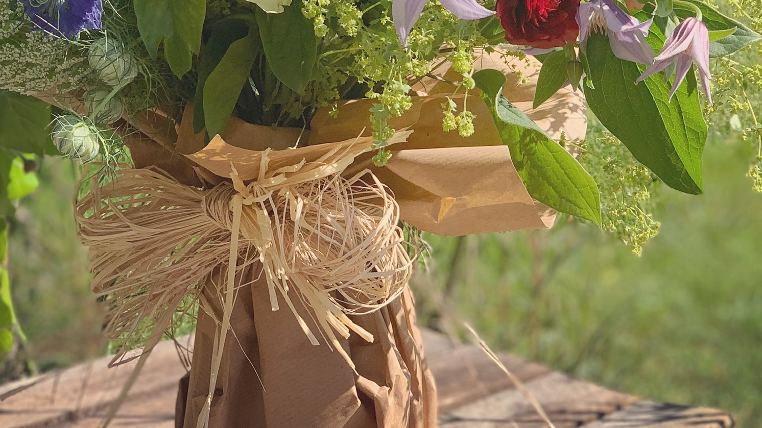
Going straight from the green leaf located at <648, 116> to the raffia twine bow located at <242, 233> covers 24 cm.
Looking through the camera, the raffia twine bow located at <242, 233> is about 101 cm away.
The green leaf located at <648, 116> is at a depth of 92 cm.
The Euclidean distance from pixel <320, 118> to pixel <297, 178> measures 4 cm.
